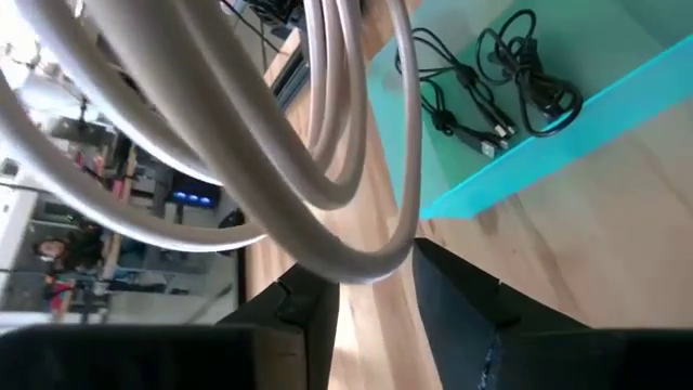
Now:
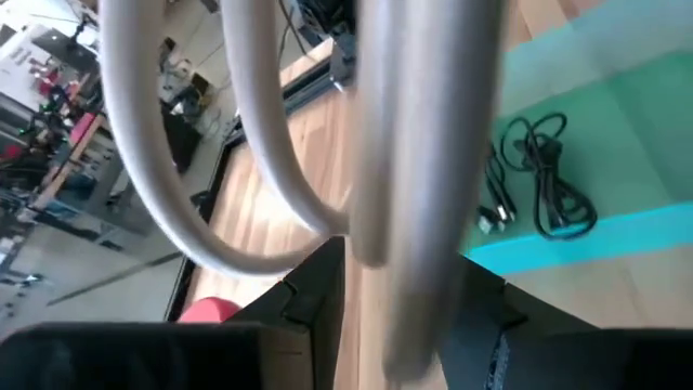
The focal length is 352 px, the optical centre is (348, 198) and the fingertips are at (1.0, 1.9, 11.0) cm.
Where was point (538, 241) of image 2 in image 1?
[533, 142]
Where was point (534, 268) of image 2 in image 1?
[545, 172]
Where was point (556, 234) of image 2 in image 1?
[546, 129]
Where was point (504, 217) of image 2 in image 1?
[503, 134]
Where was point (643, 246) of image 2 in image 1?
[647, 111]
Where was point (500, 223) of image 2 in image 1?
[502, 142]
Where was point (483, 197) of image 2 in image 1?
[477, 122]
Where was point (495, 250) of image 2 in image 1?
[497, 168]
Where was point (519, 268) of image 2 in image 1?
[531, 179]
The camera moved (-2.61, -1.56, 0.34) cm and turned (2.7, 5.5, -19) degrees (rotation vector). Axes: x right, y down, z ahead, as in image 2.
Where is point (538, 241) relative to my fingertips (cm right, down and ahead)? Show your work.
Same point in image 1: (533, 142)
Lens distortion: small
Without the rotation = (533, 142) rotated by (-2.7, -5.5, 19) degrees = (497, 215)
Disparity in x = 497 − 538 = -41 px
Pixels from centre = 497 − 348 = 149 px
Depth = (focal length × move right − pixels from centre × move ahead) ÷ disparity = (352 × (-2.61) − 149 × 0.34) ÷ (-41) = (-918.72 − 50.66) ÷ (-41) = -969.38 ÷ (-41) = 23.6 cm
Right of the camera = (x − centre x) × depth ÷ focal length = (538 − 348) × 23.6 ÷ 352 = 12.7 cm
Down from the camera = (y − centre y) × depth ÷ focal length = (241 − 198) × 23.6 ÷ 352 = 2.9 cm
Offset = (right, down, depth) − fingertips = (12.7, 2.9, 23.6) − (1.0, 1.9, 11.0) = (11.7, 1.0, 12.6) cm
Between the fingers? no
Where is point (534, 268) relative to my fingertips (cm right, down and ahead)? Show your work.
Same point in image 1: (545, 172)
Lens distortion: small
Without the rotation = (545, 172) rotated by (-2.7, -5.5, 19) degrees = (499, 246)
Disparity in x = 499 − 534 = -35 px
Pixels from centre = 499 − 348 = 151 px
Depth = (focal length × move right − pixels from centre × move ahead) ÷ disparity = (352 × (-2.61) − 151 × 0.34) ÷ (-35) = (-918.72 − 51.34) ÷ (-35) = -970.06 ÷ (-35) = 27.7 cm
Right of the camera ≈ 14.8 cm
Down from the camera ≈ 5.6 cm
Offset = (right, down, depth) − fingertips = (14.8, 5.6, 27.7) − (1.0, 1.9, 11.0) = (13.8, 3.7, 16.7) cm
Between the fingers? no
